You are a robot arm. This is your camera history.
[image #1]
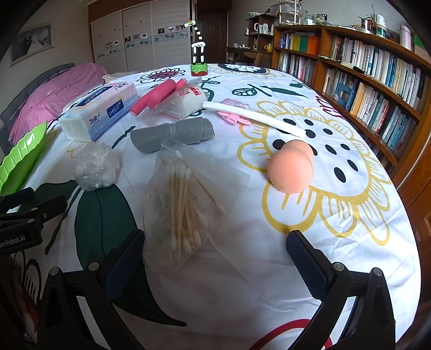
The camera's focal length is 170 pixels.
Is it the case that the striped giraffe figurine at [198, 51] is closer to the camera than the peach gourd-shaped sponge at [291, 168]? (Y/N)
N.
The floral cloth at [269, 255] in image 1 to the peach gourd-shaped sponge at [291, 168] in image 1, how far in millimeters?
Roughly 66 millimeters.
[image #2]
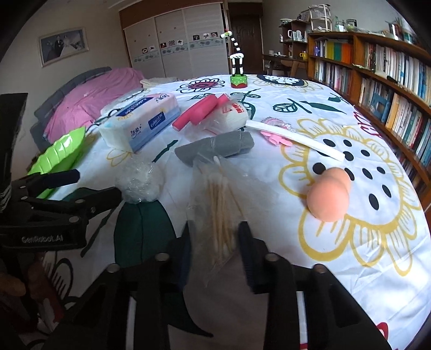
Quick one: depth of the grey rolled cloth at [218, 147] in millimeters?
Roughly 170 millimeters.
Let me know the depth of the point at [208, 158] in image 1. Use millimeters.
Roughly 161 millimeters.
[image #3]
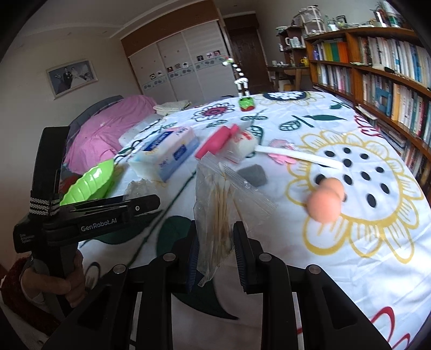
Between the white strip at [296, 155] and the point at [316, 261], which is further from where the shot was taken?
The white strip at [296, 155].
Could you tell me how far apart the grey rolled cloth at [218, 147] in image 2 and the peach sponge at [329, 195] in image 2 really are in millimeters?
Roughly 116 millimeters.
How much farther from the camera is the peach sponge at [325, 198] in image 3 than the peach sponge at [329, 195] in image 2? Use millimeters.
28 millimeters.
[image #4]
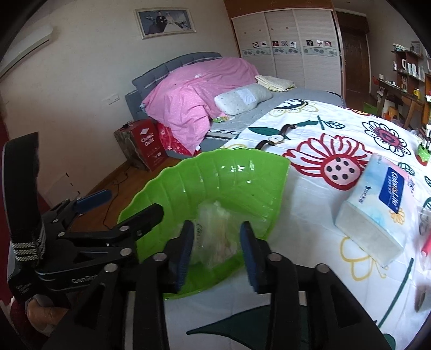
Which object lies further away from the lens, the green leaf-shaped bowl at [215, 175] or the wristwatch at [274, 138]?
The wristwatch.
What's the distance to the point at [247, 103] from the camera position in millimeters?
Roughly 1384 millimeters.
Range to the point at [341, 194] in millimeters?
Roughly 179 millimeters.
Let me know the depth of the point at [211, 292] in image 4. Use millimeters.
Roughly 142 millimeters.
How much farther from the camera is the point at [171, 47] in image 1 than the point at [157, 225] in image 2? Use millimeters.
2354 millimeters.
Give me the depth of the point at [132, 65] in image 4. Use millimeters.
Roughly 1549 millimeters.
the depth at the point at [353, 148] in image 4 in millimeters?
Roughly 228 millimeters.
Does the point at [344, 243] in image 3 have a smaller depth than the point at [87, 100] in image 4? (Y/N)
Y.
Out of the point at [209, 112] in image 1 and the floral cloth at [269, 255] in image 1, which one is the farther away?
The point at [209, 112] in image 1.
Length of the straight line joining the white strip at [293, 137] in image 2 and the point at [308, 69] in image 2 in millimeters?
Roughly 1748 millimeters.
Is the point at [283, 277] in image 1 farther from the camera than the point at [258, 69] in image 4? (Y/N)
N.
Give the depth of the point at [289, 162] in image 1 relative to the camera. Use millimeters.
Roughly 116 millimeters.
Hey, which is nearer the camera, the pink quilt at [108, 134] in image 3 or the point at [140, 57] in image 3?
The pink quilt at [108, 134] in image 3.
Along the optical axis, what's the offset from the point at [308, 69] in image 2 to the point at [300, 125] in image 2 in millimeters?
Roughly -992 millimeters.
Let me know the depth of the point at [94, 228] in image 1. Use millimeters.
Roughly 109 millimeters.
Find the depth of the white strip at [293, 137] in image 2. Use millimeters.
Roughly 183 millimeters.
